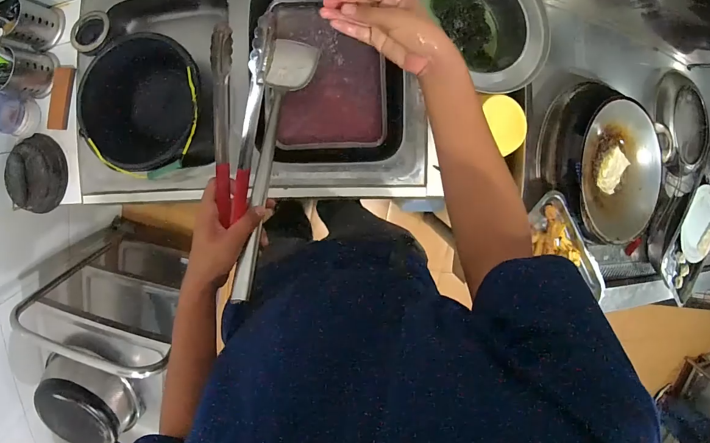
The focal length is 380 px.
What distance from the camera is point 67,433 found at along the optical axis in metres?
0.587

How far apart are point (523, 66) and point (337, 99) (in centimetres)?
40.3

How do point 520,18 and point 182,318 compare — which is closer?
point 182,318

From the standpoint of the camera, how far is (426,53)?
15.68 inches

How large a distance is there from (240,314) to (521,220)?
0.343 m

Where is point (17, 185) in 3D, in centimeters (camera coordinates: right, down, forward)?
(-76.6, -9.4, 59.8)

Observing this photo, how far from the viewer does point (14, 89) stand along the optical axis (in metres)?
0.512

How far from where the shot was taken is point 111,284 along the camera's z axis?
1.028 m

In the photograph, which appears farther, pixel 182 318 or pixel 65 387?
pixel 65 387

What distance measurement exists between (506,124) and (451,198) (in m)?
0.324

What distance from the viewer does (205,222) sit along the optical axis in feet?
1.451

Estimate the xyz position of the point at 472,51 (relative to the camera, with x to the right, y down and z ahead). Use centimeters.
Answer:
(26.3, -36.4, 72.3)

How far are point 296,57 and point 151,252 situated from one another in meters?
1.073

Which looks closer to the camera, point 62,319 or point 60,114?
point 60,114

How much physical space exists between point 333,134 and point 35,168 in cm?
69.5

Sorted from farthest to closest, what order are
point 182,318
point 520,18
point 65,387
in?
point 520,18, point 65,387, point 182,318

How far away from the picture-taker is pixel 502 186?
0.393 metres

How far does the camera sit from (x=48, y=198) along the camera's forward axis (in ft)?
2.098

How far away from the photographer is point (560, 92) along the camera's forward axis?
2.448ft

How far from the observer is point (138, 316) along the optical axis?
3.524 ft

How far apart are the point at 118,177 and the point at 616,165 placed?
1164 mm

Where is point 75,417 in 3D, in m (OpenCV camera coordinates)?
(-0.621, 0.452, 0.588)

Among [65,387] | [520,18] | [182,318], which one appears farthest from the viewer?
[520,18]
